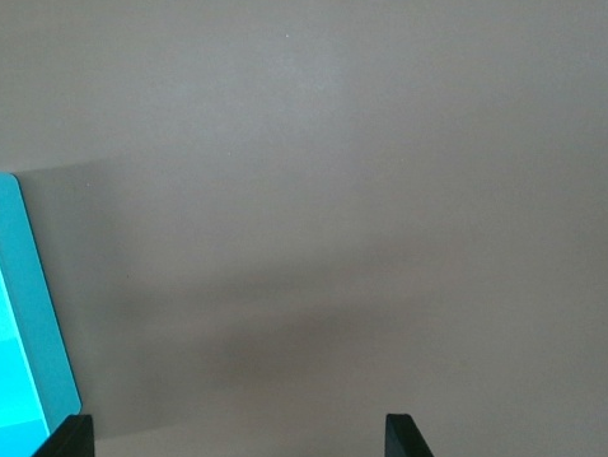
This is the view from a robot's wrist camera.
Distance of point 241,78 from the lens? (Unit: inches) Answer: That's 21.5 in.
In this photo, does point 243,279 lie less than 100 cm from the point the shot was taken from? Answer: Yes.
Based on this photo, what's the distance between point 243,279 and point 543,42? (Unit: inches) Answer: Just about 17.0 in.
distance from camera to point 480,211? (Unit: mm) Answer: About 590 mm from the camera.
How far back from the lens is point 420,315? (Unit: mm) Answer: It's 603 mm away.
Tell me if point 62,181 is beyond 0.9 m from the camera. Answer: No.
